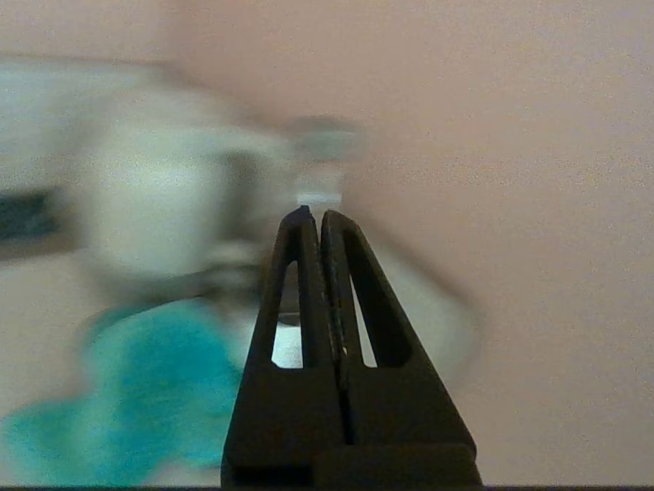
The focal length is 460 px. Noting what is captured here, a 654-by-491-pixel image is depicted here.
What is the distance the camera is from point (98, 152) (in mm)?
376

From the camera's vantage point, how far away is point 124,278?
40.7cm

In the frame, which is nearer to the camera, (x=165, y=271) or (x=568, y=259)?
(x=568, y=259)

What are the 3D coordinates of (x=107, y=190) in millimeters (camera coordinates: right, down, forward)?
(-187, -47, 376)

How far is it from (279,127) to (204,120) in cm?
8.2

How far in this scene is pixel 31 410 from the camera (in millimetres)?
293

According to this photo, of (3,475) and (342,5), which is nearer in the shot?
(3,475)

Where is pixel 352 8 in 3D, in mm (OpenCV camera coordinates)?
(18, -175, 341)

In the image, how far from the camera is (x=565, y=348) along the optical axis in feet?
0.902

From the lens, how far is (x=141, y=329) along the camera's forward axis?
310 millimetres

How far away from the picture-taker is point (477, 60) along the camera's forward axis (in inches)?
11.06

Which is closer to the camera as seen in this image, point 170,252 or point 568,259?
point 568,259

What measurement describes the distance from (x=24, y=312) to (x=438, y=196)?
0.369 metres

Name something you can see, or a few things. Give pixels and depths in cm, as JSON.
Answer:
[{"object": "cloth", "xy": [147, 388], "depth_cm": 31.3}]

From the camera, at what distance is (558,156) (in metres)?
0.260

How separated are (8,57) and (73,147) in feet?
0.410

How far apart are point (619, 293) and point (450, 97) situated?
0.484 ft

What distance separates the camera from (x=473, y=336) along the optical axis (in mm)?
313
